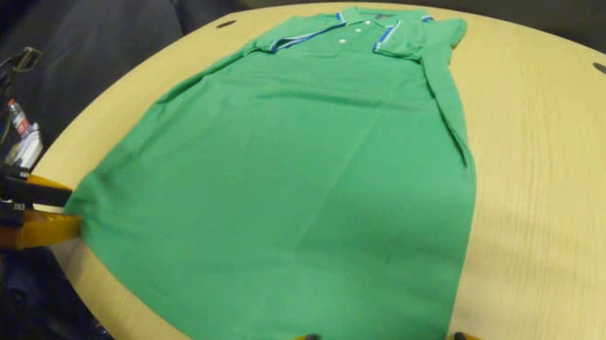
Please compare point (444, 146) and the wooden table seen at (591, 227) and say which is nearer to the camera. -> the wooden table seen at (591, 227)
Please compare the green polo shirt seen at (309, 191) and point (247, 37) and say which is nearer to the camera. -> the green polo shirt seen at (309, 191)
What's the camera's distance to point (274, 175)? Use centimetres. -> 21.5 centimetres
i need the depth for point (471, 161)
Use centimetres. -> 17.9 centimetres
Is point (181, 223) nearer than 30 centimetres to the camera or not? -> yes
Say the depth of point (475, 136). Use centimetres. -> 20.0 centimetres
